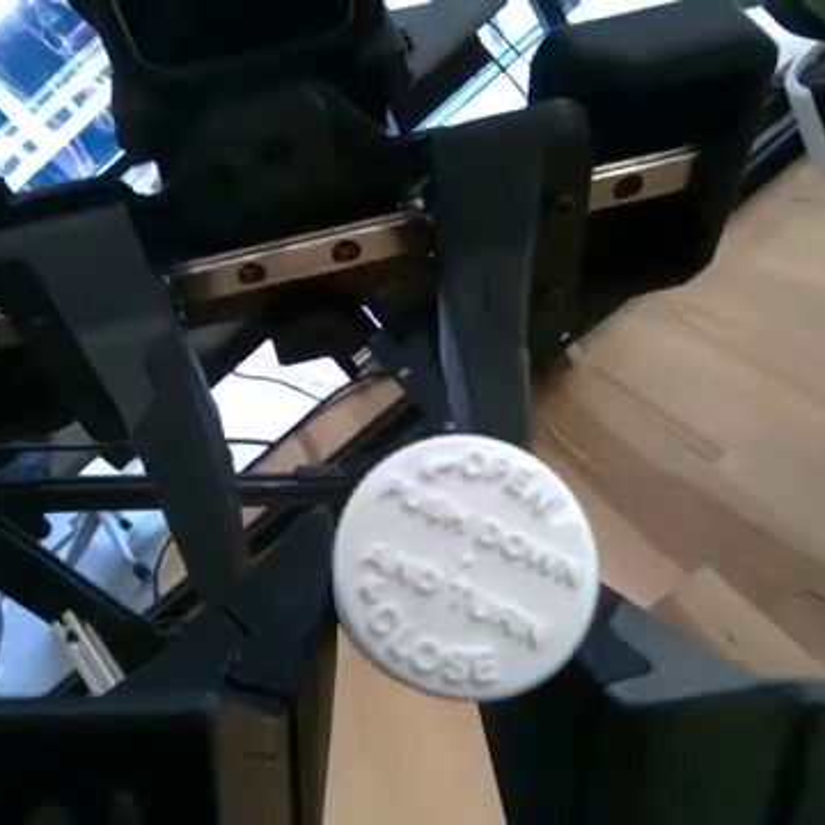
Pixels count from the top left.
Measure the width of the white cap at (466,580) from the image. 2.3 cm wide.
